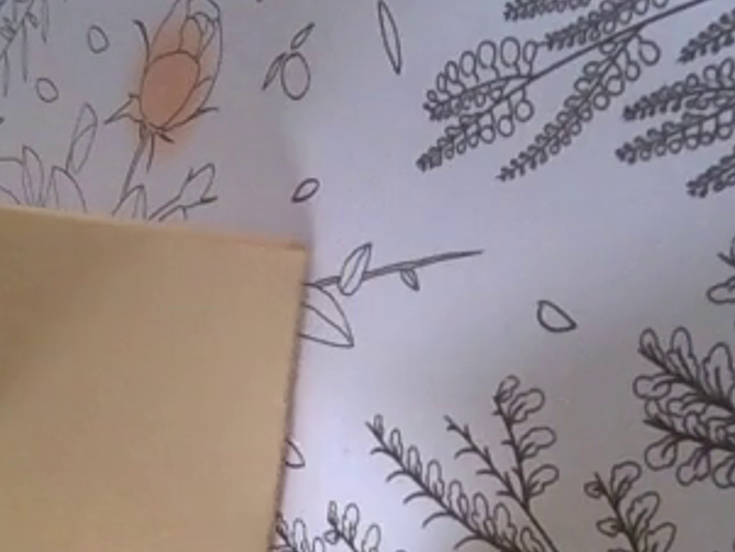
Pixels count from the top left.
Operator: Going by depth from the camera, is the spot at pixel (387,465) the nearer one relative to the spot at pixel (711,399)?
Robot: No
Operator: Verify: the spot at pixel (10,32) has smaller depth from the camera than the spot at pixel (6,477).
Robot: No
Operator: Is the spot at pixel (240,360) nearer to the point the photo was taken from than the spot at pixel (196,191)?
Robot: Yes
Operator: Please compute the straight-line distance between the spot at pixel (240,360) and the spot at pixel (196,191).
Robot: 31 mm
